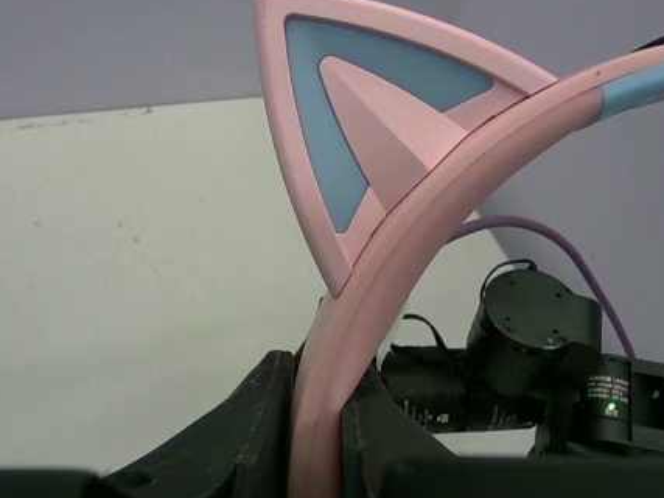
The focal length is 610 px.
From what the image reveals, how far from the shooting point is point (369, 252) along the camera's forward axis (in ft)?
0.346

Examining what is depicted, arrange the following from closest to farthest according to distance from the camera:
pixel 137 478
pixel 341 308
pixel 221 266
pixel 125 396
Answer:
pixel 137 478 → pixel 341 308 → pixel 125 396 → pixel 221 266

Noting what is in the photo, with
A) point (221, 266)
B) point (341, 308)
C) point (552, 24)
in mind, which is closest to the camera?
point (341, 308)

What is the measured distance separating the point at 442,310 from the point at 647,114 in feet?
1.219

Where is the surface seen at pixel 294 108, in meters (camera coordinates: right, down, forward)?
(-0.006, -0.024, 0.107)

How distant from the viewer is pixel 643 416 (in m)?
0.356

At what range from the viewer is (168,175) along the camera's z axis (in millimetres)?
810

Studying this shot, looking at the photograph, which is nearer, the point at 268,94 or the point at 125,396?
the point at 268,94

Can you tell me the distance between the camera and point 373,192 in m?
0.107

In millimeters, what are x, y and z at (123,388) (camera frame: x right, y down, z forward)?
(-217, 145, 625)

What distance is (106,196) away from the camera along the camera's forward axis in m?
0.754

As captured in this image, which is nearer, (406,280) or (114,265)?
(406,280)

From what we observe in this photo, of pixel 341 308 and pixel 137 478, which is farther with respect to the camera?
pixel 341 308

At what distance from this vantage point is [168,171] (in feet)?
2.667

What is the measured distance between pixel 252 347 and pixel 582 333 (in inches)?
17.69

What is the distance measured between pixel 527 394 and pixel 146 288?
48.2 centimetres

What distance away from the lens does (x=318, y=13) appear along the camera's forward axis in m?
0.106

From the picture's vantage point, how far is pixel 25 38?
699 millimetres

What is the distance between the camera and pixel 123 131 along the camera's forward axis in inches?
32.38

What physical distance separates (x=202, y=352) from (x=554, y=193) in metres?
0.583

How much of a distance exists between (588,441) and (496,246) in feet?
2.102

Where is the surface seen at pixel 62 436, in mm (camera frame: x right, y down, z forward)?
(-261, 182, 576)

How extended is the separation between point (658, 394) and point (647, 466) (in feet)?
1.275
